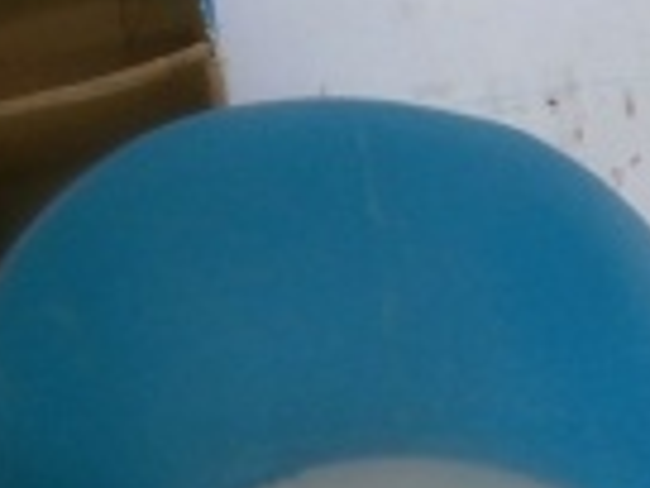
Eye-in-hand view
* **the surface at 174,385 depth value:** 7.9 cm
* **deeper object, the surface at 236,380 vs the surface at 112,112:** the surface at 112,112
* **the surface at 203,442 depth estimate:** 7.7 cm
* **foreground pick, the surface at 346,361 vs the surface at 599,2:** the surface at 346,361
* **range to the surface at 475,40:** 45.4 cm
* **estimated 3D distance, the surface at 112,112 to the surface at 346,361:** 22.6 cm
